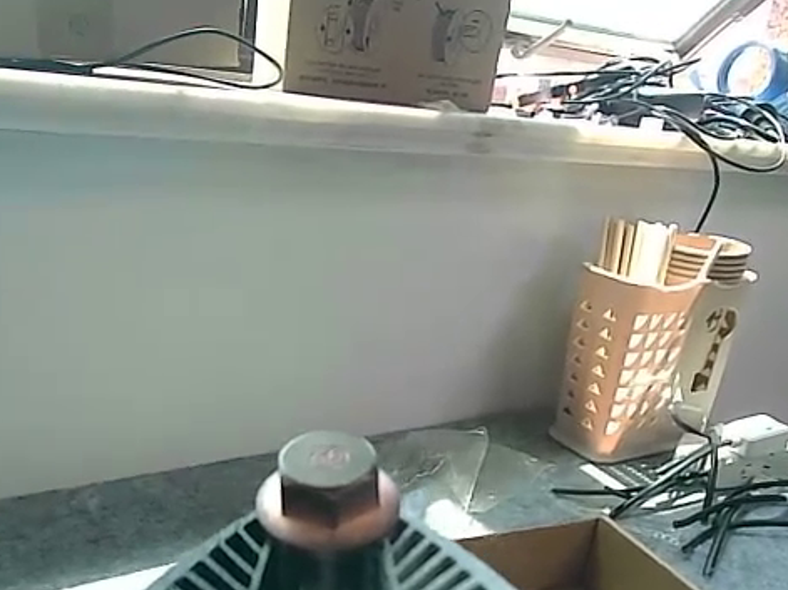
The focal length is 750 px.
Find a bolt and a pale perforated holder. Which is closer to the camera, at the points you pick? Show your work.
Bolt: pixel (328, 472), depth ≈ 12.4 cm
Pale perforated holder: pixel (629, 325), depth ≈ 60.3 cm
Comparison: 12.4 < 60.3
Answer: bolt
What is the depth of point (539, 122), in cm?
58.7
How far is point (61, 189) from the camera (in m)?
0.454
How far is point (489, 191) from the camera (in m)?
0.618
